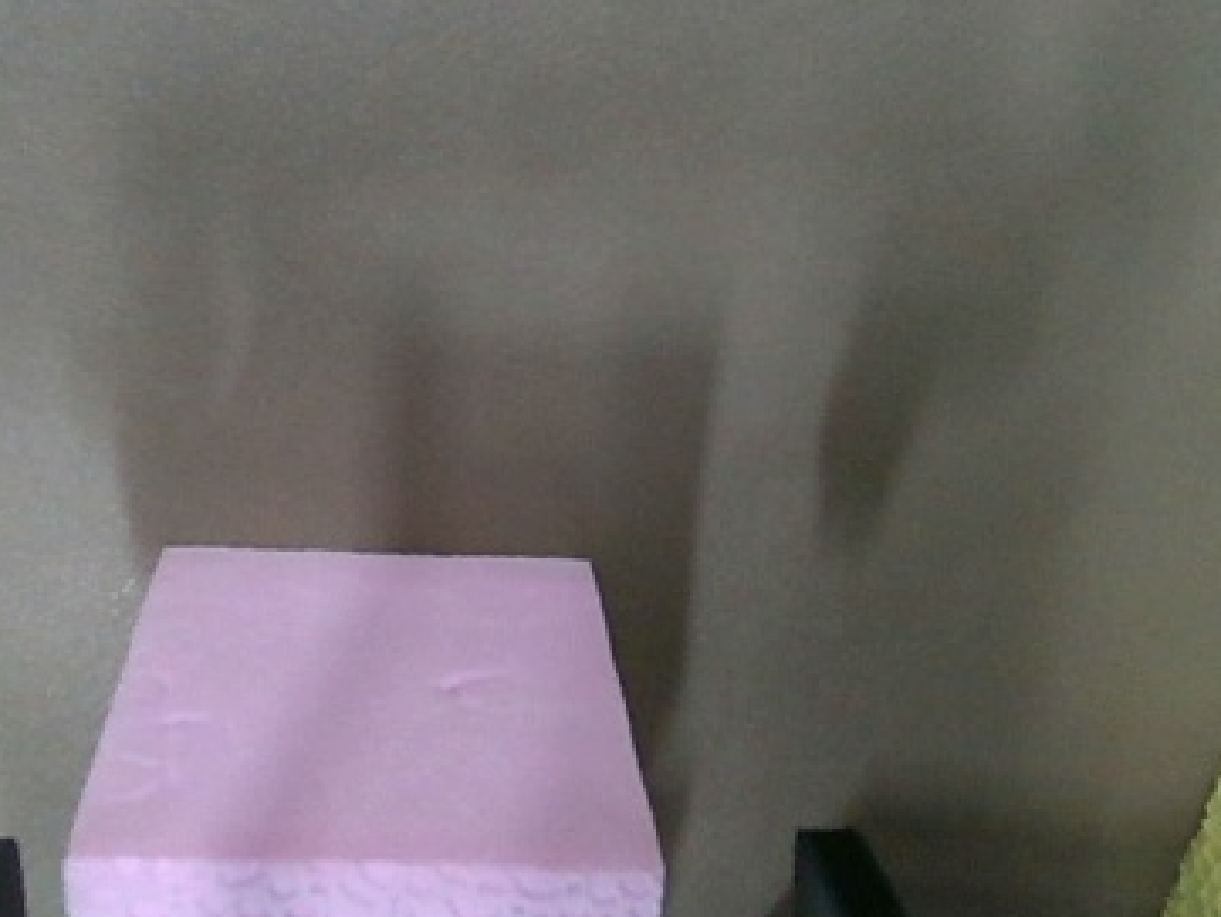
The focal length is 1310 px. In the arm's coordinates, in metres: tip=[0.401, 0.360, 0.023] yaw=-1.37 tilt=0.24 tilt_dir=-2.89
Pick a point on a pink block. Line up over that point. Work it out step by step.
Pink block: pixel (363, 864)
Where the gripper would land: (414, 853)
Offset right in the image: about -0.003 m
Offset up in the image: about 0.025 m
Image right, in the arm's axes = (cos(yaw), sin(yaw)) = (cos(-1.37), sin(-1.37)) = (0.199, -0.980)
Image up, in the arm's axes = (-sin(yaw), cos(yaw)) = (0.980, 0.199)
Move = offset right * image right + offset up * image up = -0.003 * (0.199, -0.980) + 0.025 * (0.980, 0.199) = (0.024, 0.008) m
Target = tip + move = (0.401, 0.360) + (0.024, 0.008) = (0.425, 0.368) m
Length of the move = sqrt(0.024^2 + 0.008^2) = 0.025 m
Lined up before the move (within 0.02 m)? 0.025 >= 0.02, so no
